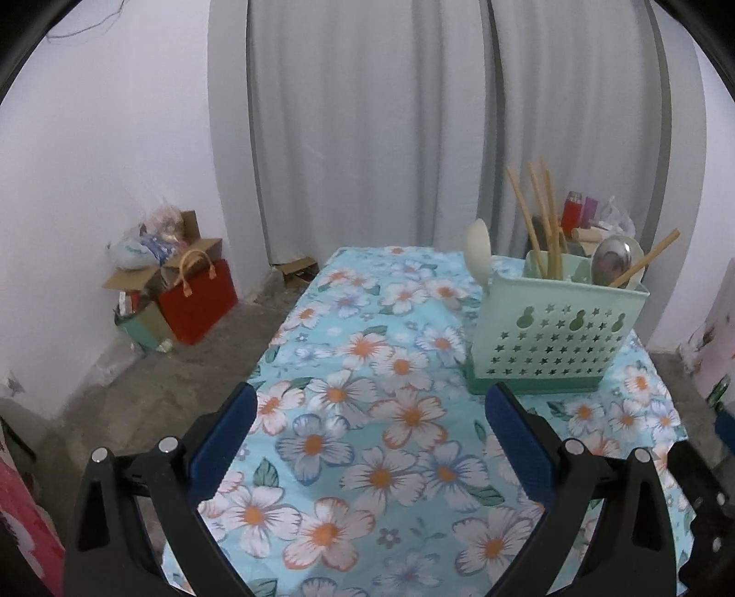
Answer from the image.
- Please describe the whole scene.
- A table with a blue floral cloth stands in a room with white walls and long grey curtains, and a pale green perforated basket of utensils sits on its right side. On the floor to the left are a red bag and some cardboard boxes. Dark gripper fingers with blue pads reach in from the bottom of the view.
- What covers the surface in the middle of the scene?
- A light blue floral cloth
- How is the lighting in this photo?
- The lighting is soft and fairly even, with no harsh shadows.
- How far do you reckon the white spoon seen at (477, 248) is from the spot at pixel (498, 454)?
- Approximately 18.7 cm
